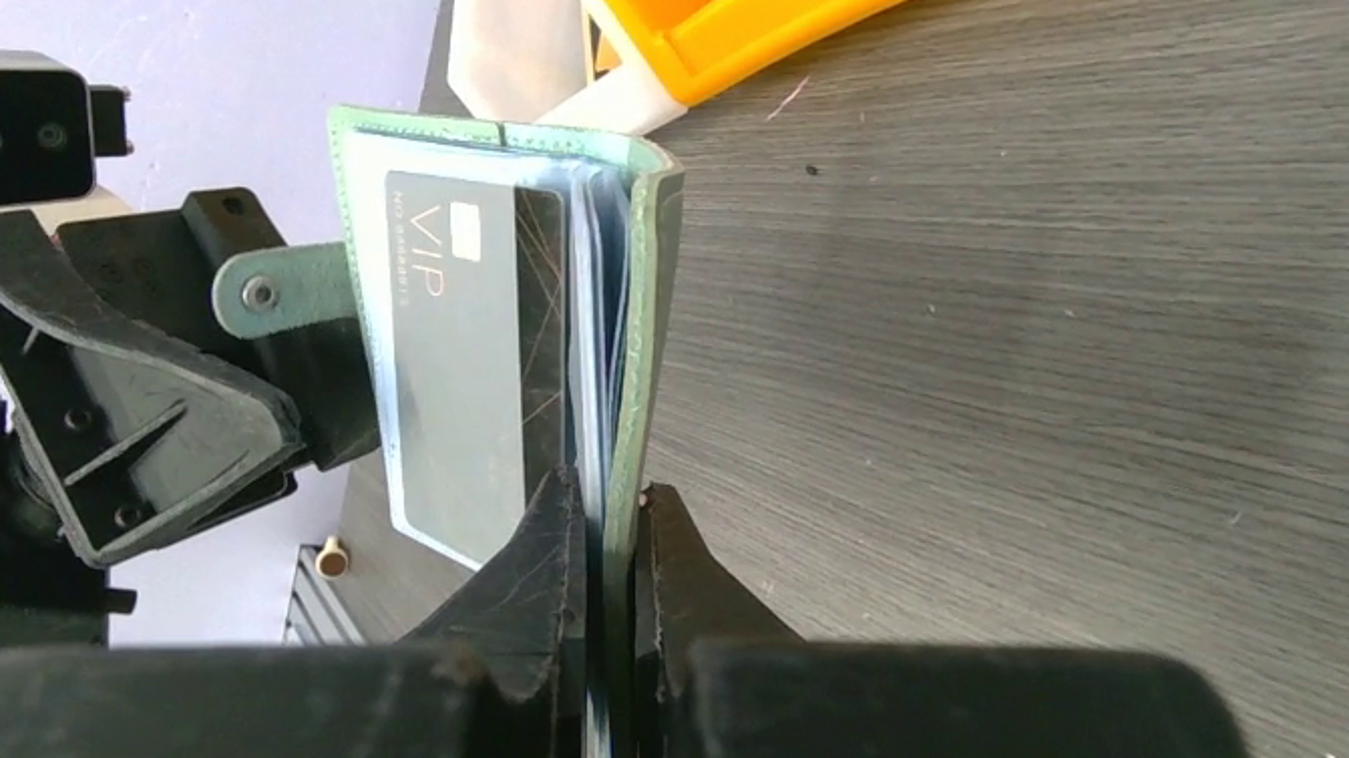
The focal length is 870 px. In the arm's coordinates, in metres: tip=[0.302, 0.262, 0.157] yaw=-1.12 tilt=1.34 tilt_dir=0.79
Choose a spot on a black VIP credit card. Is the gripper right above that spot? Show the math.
Black VIP credit card: at (473, 455)
Where the gripper would land: (1064, 550)
Gap right in the picture ≈ -0.024 m
Gap up in the picture ≈ 0.010 m
Picture right, in the arm's axes = (cos(yaw), sin(yaw)) = (cos(-1.12), sin(-1.12)) = (0.436, -0.900)
Picture up, in the arm's axes = (-sin(yaw), cos(yaw)) = (0.900, 0.436)
Move = gap right × picture right + gap up × picture up = -0.024 × (0.436, -0.900) + 0.010 × (0.900, 0.436) = (-0.001, 0.026) m
Goal = tip + move = (0.302, 0.262) + (-0.001, 0.026) = (0.301, 0.288) m
Distance to move = √((-0.001)² + 0.026²) = 0.026 m
Lined up (within 0.02 m)? 0.026 ≥ 0.02, so no
